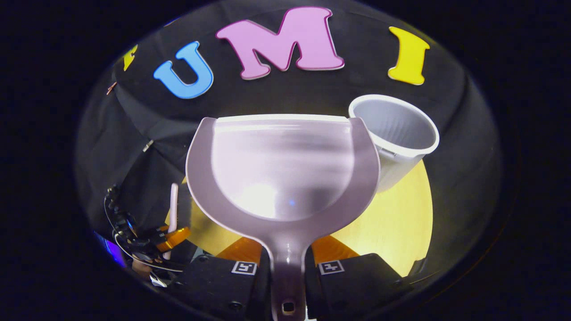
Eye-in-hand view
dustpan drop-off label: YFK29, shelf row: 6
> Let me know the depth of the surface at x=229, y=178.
0.155 meters
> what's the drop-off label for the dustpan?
YFK29
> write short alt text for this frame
Fisheye wrist view of a pale purple dustpan in front of a white cup-shaped container, with colorful letters U, M and I on a black surface.
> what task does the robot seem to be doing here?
It seems to be handling a dustpan near a white cup-like container, maybe to tip something out, though the goal isn't certain.
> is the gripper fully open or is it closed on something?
It looks closed on the handle of the dustpan.
